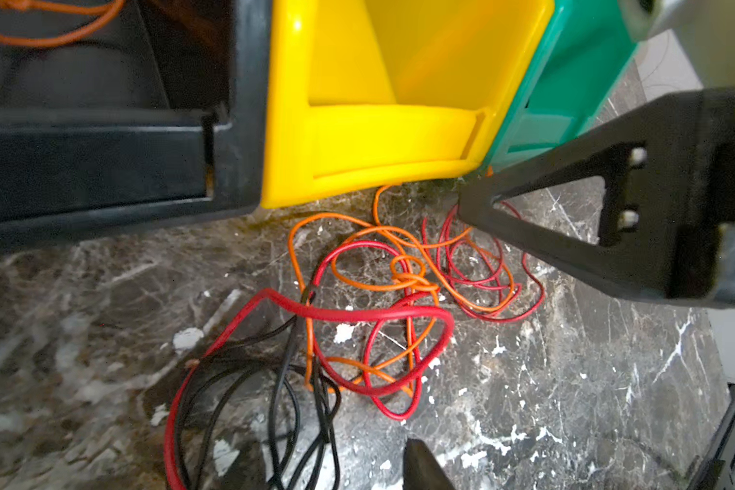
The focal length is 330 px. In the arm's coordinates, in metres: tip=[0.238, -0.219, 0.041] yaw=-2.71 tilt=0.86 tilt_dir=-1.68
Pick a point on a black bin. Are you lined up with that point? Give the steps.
Black bin: at (47, 160)
Where the gripper would land if lowered straight down: (282, 439)
Gap right in the image ≈ -0.073 m
Gap up in the image ≈ 0.064 m
Image right, in the arm's axes = (cos(yaw), sin(yaw)) = (cos(-2.71), sin(-2.71)) = (-0.908, -0.418)
Image up, in the arm's axes = (-sin(yaw), cos(yaw)) = (0.418, -0.908)
Move = gap right * image right + gap up * image up = -0.073 * (-0.908, -0.418) + 0.064 * (0.418, -0.908) = (0.093, -0.028) m
New position = tip + move = (0.238, -0.219) + (0.093, -0.028) = (0.331, -0.247) m
Length of the move = sqrt(0.093^2 + (-0.028)^2) = 0.097 m
Lined up (within 0.02 m)? 0.097 >= 0.02, so no
